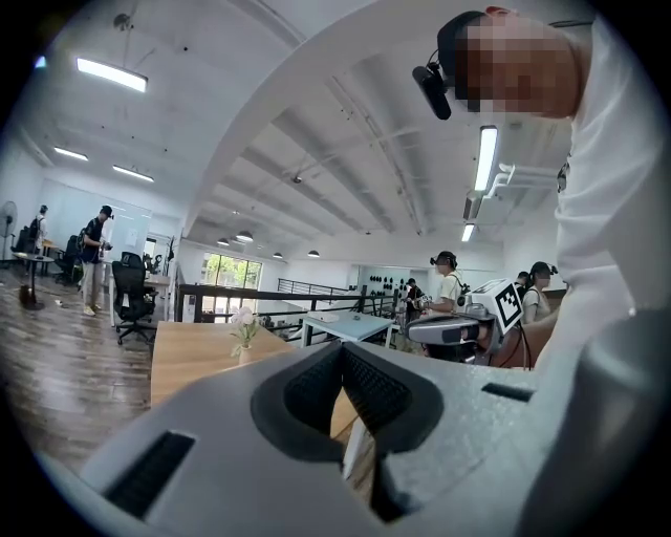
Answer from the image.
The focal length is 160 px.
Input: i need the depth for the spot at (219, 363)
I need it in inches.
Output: 22.5 inches
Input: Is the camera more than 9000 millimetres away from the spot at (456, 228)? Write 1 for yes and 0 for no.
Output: 0
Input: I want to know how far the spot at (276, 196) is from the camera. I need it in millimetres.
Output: 4672 millimetres
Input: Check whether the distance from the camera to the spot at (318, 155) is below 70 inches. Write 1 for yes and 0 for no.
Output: 0
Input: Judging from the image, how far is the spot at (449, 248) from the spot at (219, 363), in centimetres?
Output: 613.2 centimetres
